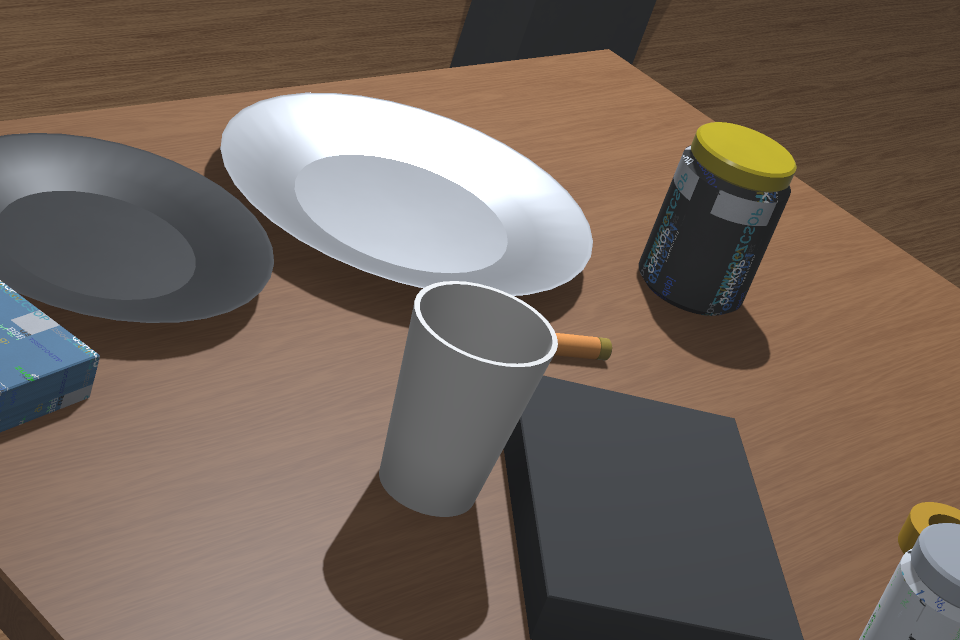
depth of the plate located at x=405, y=193: 1.42 m
lens-to-cup located at x=460, y=393 distance: 1.06 m
additional distance the surface at x=877, y=47 beyond the box located at x=640, y=522: 3.55 m
